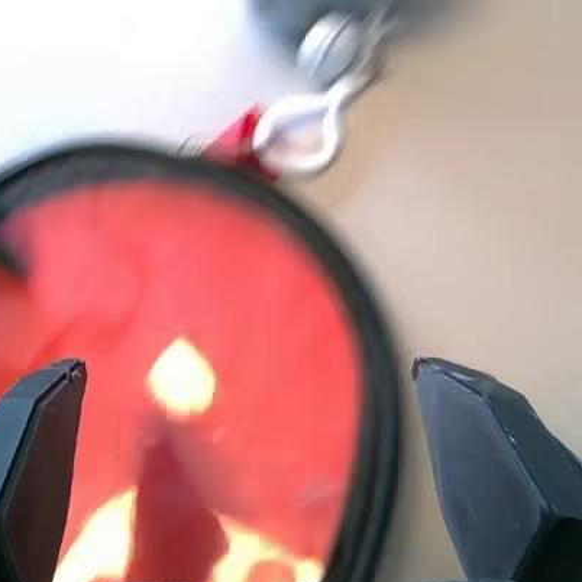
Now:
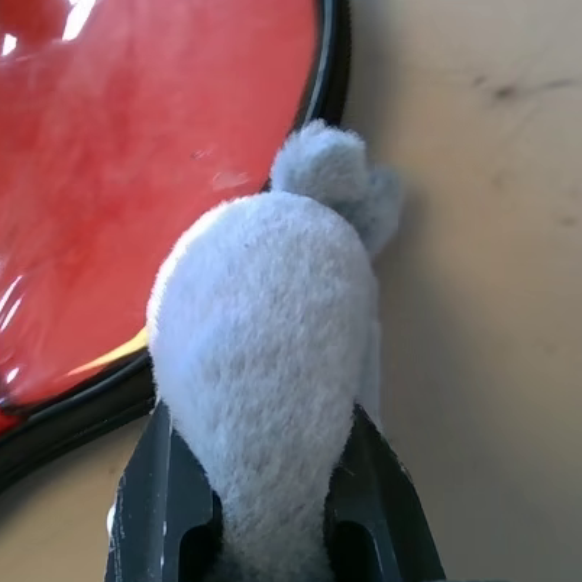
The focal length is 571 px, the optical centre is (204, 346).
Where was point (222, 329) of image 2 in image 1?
out of view
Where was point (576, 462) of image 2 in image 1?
out of view
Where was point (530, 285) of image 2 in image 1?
out of view
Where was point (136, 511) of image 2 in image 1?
on the gripper
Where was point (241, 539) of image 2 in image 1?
out of view
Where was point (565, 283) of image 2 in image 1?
out of view
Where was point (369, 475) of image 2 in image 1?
on the gripper
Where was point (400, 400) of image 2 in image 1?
out of view
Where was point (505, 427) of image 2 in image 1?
out of view
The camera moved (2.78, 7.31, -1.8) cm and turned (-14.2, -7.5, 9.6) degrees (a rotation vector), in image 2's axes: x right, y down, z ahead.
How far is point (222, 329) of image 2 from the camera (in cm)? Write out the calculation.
Match in image 1: out of view, so can't triangulate
Depth ≈ 9.3 cm
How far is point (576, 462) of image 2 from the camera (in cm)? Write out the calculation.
Match in image 1: out of view, so can't triangulate
Depth ≈ 12.2 cm
